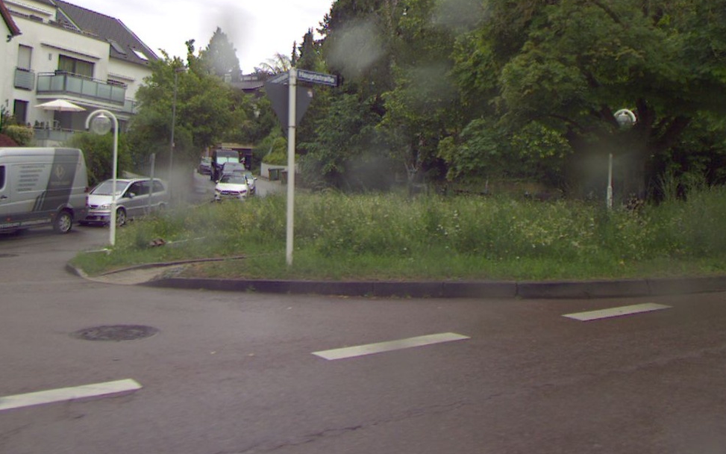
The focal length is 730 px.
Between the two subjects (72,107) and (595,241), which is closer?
(595,241)

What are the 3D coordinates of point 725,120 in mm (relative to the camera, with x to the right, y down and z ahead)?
(9663, -2833, 21410)

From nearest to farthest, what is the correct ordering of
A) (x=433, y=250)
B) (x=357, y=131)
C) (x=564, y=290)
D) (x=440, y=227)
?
(x=564, y=290)
(x=433, y=250)
(x=440, y=227)
(x=357, y=131)

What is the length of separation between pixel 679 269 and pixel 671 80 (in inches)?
135

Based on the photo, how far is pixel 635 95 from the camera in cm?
1231

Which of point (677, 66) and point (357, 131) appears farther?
point (357, 131)

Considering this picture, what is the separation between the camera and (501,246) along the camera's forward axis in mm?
9905

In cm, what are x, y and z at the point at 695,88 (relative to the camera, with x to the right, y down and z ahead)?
(487, -201, 1162)

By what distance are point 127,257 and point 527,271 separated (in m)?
7.08

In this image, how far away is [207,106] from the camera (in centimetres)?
4047

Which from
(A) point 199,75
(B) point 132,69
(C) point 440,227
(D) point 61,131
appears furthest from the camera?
(B) point 132,69

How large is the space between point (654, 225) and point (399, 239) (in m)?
4.06

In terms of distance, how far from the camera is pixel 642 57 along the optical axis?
11113 millimetres

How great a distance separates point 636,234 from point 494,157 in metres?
2.32

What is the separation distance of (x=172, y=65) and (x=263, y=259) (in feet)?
111

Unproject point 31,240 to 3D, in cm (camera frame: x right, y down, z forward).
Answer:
(-874, 39, 1852)

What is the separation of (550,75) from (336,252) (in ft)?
13.3

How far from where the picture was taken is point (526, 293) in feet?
27.6

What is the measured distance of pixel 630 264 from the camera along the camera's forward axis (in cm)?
934

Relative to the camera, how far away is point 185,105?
39.5m

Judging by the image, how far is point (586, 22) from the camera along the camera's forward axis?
1155cm

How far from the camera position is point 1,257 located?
1441cm

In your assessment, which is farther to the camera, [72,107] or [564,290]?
[72,107]
